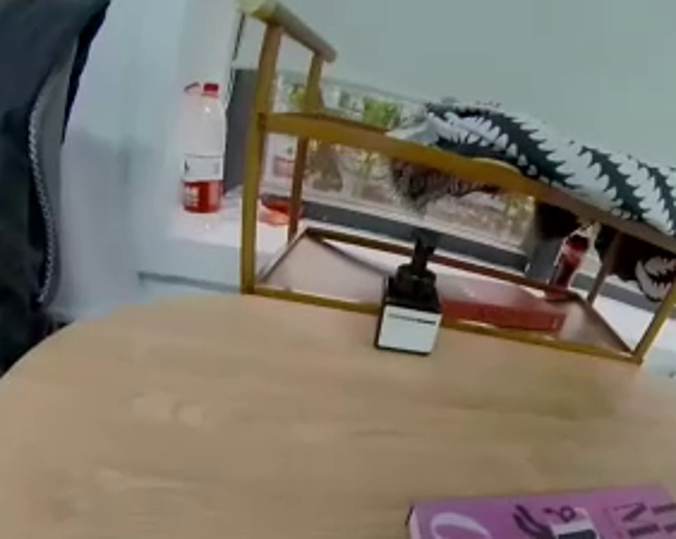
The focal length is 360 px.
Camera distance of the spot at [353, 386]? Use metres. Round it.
I'd estimate 0.34 metres.

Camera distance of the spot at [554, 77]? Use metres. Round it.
I'd estimate 0.75 metres.

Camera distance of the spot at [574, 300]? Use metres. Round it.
I'd estimate 0.69 metres.

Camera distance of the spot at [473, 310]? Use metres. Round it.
I'd estimate 0.51 metres.

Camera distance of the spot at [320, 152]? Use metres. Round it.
I'd estimate 1.15 metres.

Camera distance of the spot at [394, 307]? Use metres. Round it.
I'd estimate 0.38 metres.

